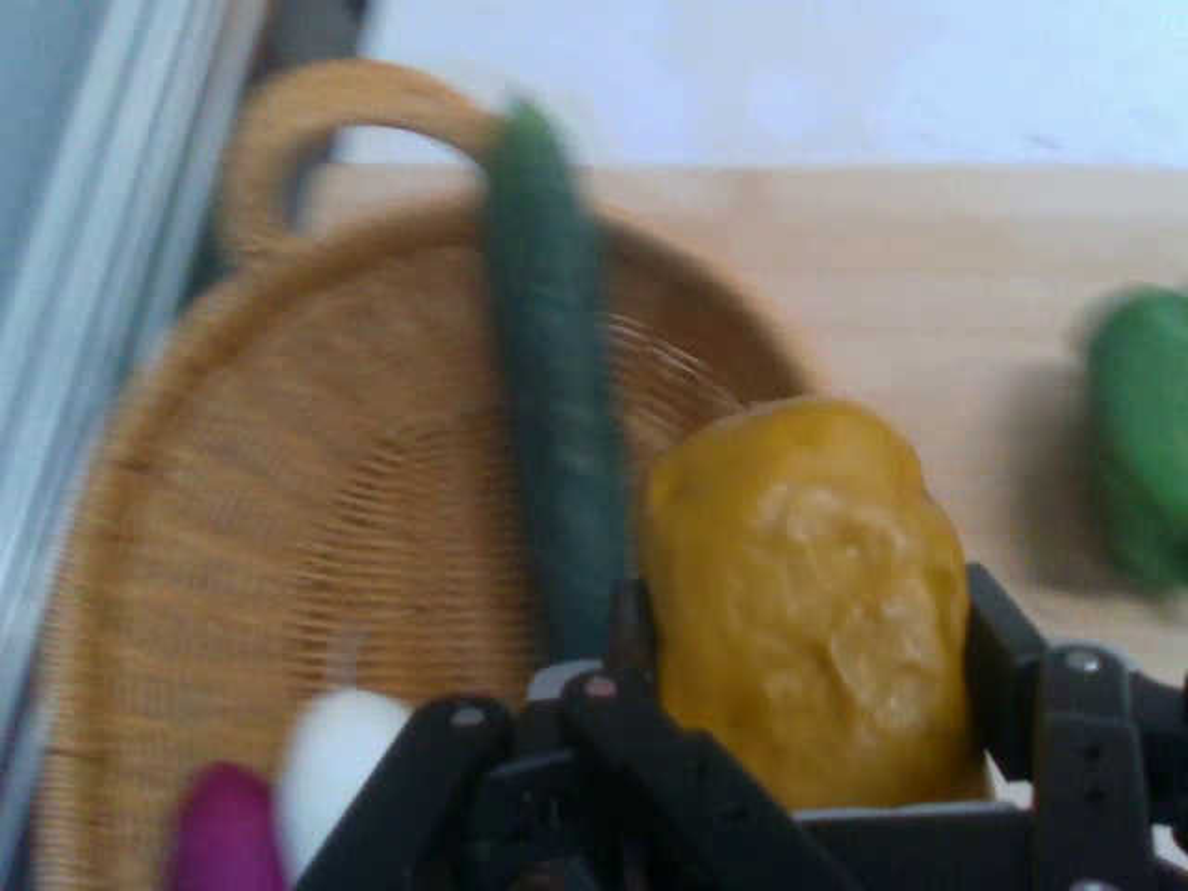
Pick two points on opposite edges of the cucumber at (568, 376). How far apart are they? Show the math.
True size ≈ 3.5 cm
Edges: (506, 384), (611, 371)
Apparent size = √((611 - 506)² + (384 - 371)²) = 106 px
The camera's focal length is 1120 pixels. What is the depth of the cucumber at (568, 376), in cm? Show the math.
Distance = focal length · true size / apparent size = 1120 · 3.5 / 106 = 37.0 cm
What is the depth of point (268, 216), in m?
0.403
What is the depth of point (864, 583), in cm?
15.8
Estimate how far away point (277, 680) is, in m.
0.399
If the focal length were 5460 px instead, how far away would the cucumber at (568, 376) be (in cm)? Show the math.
Distance = focal length · true size / apparent size = 5460 · 3.5 / 106 = 180.3 cm
